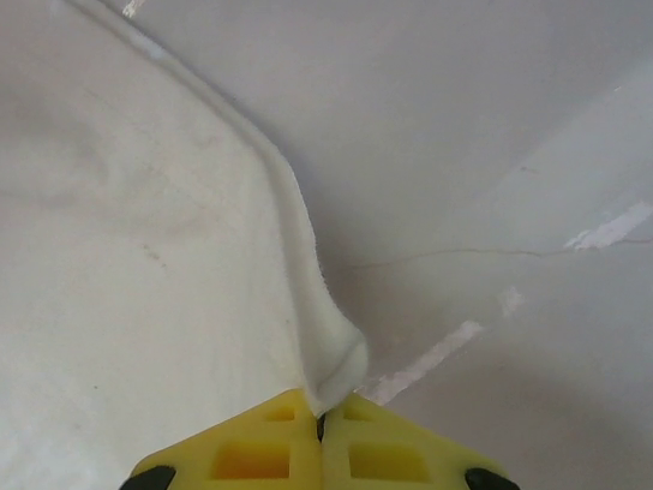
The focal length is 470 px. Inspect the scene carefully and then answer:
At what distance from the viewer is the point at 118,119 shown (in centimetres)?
11.1

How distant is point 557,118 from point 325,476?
0.275ft

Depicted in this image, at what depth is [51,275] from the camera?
0.131 metres

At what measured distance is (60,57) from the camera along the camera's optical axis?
0.112 meters

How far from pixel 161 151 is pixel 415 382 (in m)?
0.086

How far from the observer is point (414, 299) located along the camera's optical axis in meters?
0.116

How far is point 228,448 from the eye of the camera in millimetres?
69

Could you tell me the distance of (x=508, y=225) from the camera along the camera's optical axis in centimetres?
10.8

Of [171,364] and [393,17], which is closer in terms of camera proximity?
[393,17]

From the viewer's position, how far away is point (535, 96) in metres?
0.099

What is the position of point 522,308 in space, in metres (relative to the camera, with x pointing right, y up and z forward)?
(0.047, -0.015, 0.113)

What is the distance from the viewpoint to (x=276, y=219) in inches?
4.37

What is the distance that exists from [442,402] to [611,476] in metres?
0.047

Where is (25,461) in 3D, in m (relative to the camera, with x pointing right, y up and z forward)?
(-0.102, -0.074, 0.155)

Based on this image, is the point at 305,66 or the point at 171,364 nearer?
the point at 305,66

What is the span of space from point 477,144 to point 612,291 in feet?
0.151

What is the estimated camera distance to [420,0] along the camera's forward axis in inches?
3.81

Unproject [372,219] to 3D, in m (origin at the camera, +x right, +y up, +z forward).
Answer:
(0.011, 0.006, 0.112)

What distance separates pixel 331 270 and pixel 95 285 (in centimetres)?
6.6

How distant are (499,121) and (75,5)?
0.329 ft
